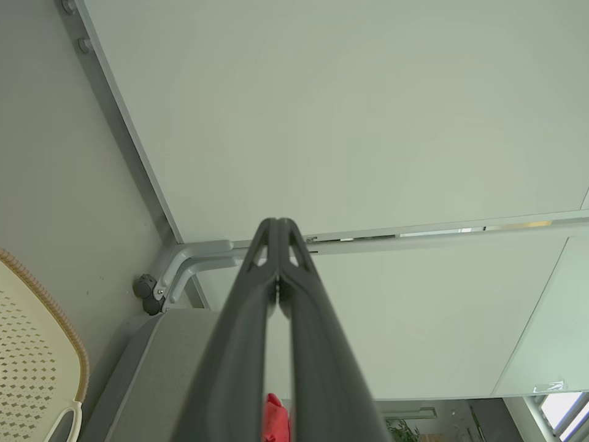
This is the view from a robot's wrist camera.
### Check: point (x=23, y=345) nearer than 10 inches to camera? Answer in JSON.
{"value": false}

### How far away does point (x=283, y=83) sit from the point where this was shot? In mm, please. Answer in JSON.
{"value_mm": 649}

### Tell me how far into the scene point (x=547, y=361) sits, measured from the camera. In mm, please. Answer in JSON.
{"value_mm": 1268}

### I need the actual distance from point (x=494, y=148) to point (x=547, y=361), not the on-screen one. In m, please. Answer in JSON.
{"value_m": 1.067}

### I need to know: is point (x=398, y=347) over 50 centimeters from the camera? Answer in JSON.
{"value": true}

